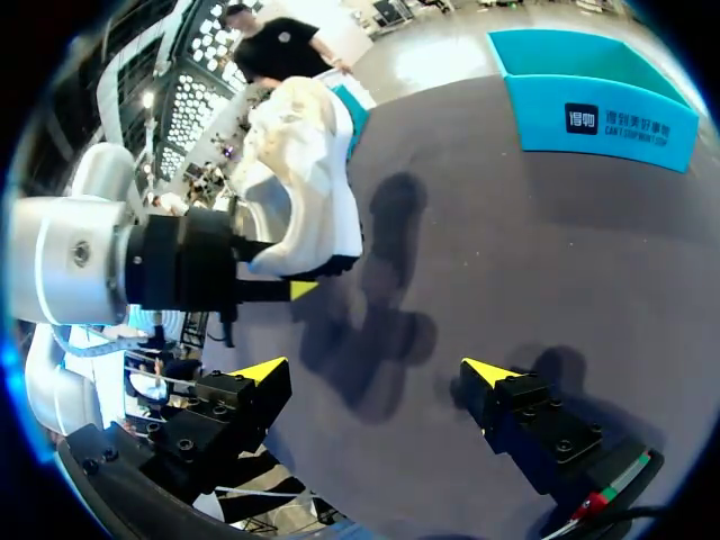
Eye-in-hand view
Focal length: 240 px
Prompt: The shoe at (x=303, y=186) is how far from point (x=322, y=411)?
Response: Somewhere around 33.8 centimetres.

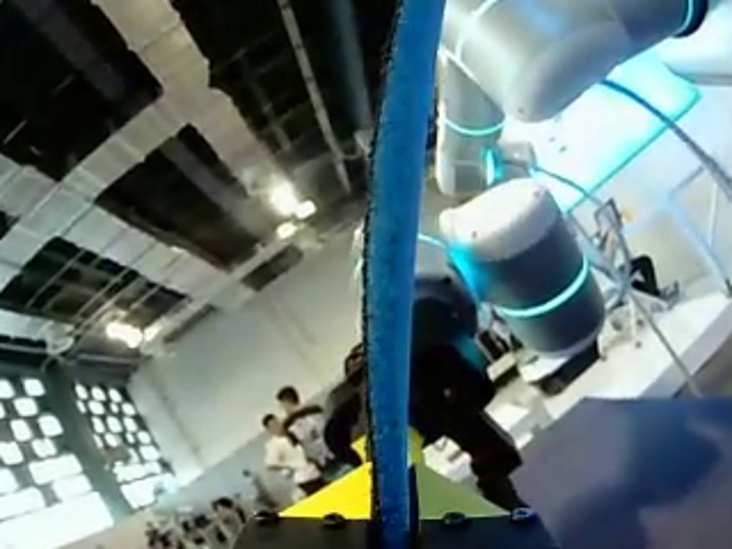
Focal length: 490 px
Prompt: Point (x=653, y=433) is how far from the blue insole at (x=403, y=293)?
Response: Somewhere around 63.3 centimetres.

